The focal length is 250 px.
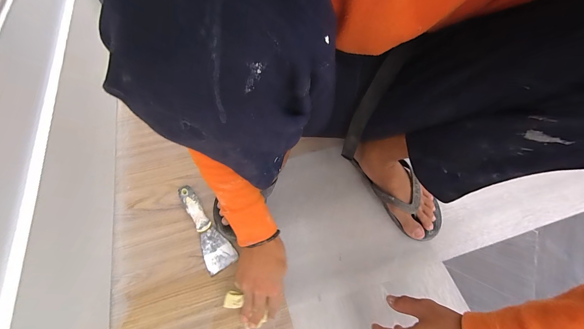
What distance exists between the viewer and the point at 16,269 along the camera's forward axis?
11.85 inches

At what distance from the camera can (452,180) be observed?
33.4cm

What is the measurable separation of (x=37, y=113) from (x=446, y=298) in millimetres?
762

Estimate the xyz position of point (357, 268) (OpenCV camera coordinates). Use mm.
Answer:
(125, 197, 479)

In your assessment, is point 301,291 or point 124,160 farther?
point 124,160

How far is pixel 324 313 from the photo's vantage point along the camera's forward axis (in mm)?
441

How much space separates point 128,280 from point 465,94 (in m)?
0.598

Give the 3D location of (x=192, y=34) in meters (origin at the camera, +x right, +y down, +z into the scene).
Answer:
(-0.041, -0.054, 0.105)

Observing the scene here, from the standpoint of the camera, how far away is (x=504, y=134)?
0.248m

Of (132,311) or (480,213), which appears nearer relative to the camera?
(132,311)

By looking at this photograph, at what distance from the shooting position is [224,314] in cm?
44.0

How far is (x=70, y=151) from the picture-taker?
0.450 meters

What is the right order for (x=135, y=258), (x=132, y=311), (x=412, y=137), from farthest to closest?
(x=135, y=258)
(x=132, y=311)
(x=412, y=137)

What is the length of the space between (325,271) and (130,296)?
35.5 cm

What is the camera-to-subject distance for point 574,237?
0.521m

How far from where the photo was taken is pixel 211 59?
10.9 centimetres

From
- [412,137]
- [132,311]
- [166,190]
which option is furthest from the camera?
[166,190]

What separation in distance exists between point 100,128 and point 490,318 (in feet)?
2.446

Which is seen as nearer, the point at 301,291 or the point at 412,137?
the point at 412,137

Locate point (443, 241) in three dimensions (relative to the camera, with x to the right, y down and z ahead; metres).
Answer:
(0.303, 0.153, 0.508)

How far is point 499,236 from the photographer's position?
51.8 cm

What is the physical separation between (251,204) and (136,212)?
0.998 feet

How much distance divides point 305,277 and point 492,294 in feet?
1.098
